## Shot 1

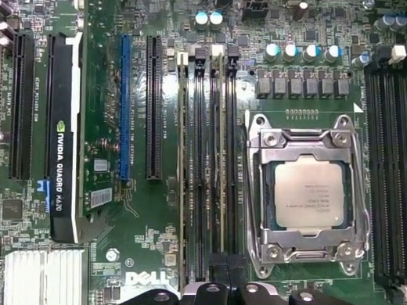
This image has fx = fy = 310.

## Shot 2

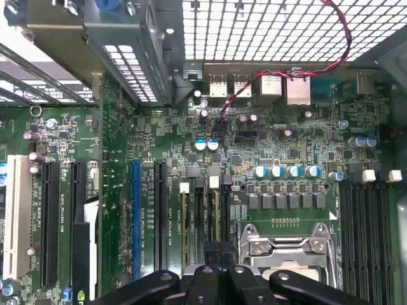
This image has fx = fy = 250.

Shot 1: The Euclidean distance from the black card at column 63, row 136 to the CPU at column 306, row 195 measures 14.0 cm.
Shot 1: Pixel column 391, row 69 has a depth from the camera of 19.8 cm.
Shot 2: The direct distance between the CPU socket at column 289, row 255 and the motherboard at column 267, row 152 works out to 7.9 cm.
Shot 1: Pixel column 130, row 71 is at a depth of 19.9 cm.
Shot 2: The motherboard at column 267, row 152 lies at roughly 19.7 cm from the camera.
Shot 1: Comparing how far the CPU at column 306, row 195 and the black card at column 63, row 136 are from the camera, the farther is the CPU.
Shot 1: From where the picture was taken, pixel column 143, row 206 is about 19.3 cm away.
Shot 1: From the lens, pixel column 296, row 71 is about 20.3 cm away.
